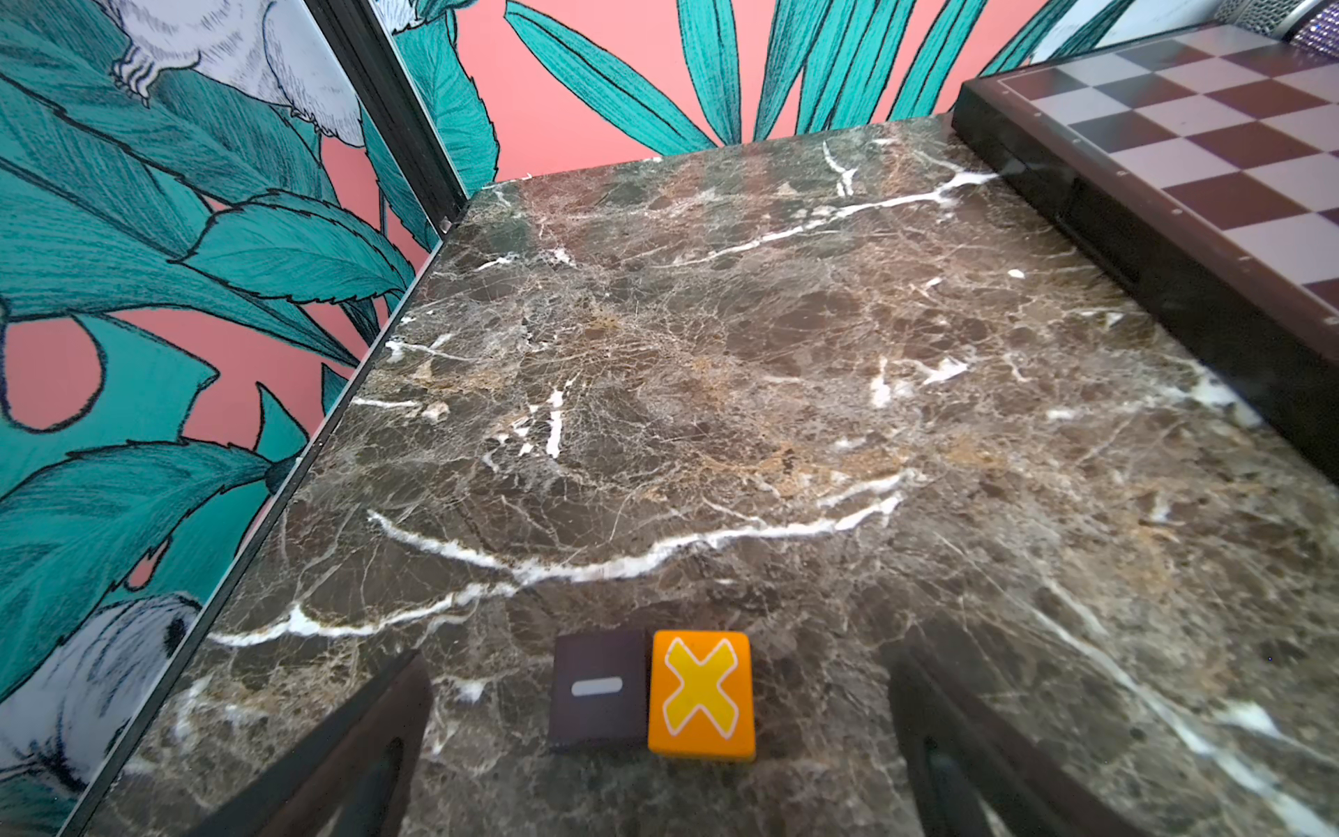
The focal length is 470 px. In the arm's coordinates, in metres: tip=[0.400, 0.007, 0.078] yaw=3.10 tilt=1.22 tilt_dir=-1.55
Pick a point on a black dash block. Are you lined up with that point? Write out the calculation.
Black dash block: at (597, 690)
Spot straight below the gripper: (688, 720)
Offset right in the image ~ -0.026 m
Offset up in the image ~ 0.009 m
Image right, in the arm's axes = (cos(yaw), sin(yaw)) = (cos(3.10), sin(3.10)) = (-0.999, 0.042)
Image up, in the arm's axes = (-sin(yaw), cos(yaw)) = (-0.042, -0.999)
Move = offset right * image right + offset up * image up = -0.026 * (-0.999, 0.042) + 0.009 * (-0.042, -0.999) = (0.026, -0.010) m
New position = tip + move = (0.400, 0.007) + (0.026, -0.010) = (0.426, -0.003) m
Distance to move = sqrt(0.026**2 + (-0.010)**2) = 0.028 m
Lined up (within 0.02 m)? 0.028 >= 0.02, so no
